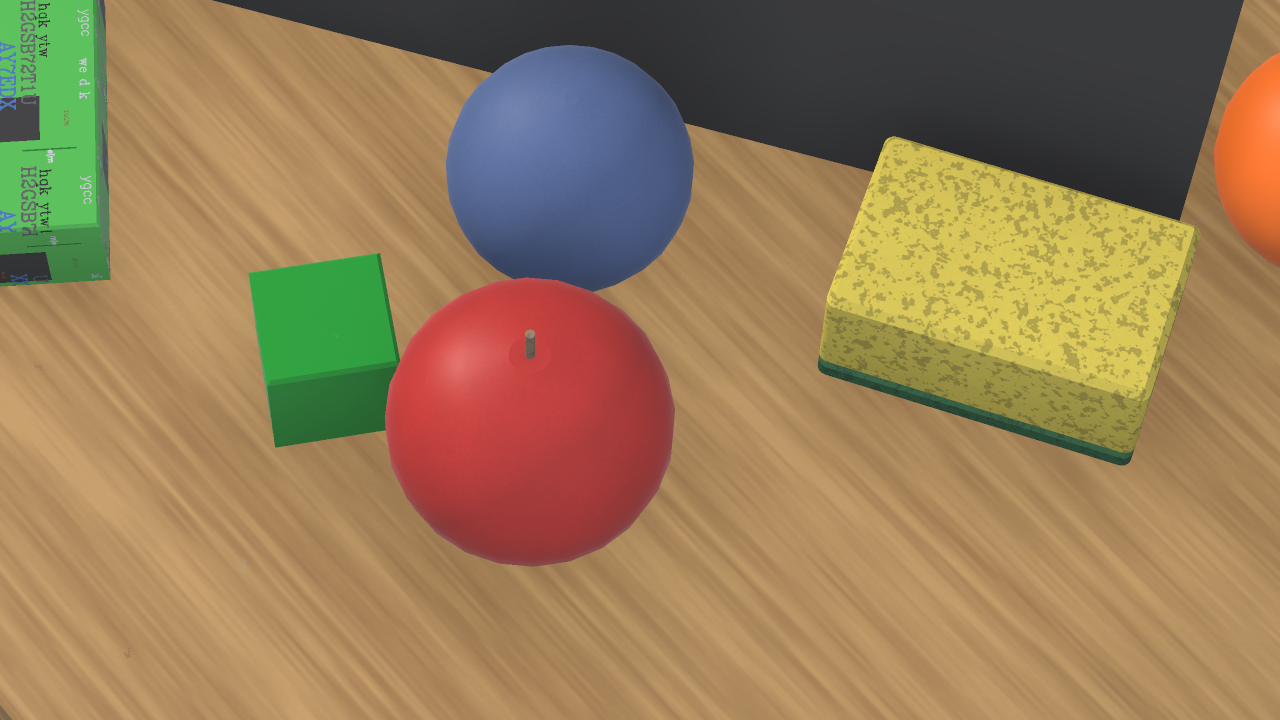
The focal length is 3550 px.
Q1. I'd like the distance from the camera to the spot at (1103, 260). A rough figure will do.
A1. 94 centimetres

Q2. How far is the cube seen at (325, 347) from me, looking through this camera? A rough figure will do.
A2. 92 centimetres

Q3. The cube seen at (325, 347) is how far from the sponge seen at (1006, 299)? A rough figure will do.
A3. 18 centimetres

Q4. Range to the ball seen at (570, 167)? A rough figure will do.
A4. 92 centimetres

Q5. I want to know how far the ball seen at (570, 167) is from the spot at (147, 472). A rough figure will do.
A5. 14 centimetres

